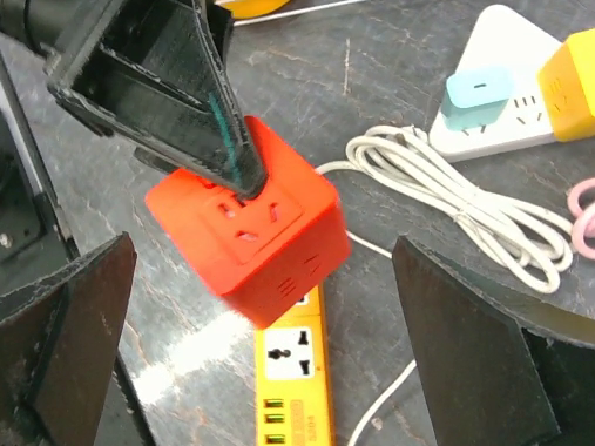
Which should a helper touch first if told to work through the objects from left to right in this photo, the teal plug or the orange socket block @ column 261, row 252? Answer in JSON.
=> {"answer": "the orange socket block"}
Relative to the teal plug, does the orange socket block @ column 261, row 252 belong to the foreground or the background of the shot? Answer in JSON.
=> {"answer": "the foreground"}
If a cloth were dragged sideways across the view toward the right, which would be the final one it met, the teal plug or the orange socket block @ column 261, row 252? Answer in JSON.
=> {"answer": "the teal plug"}
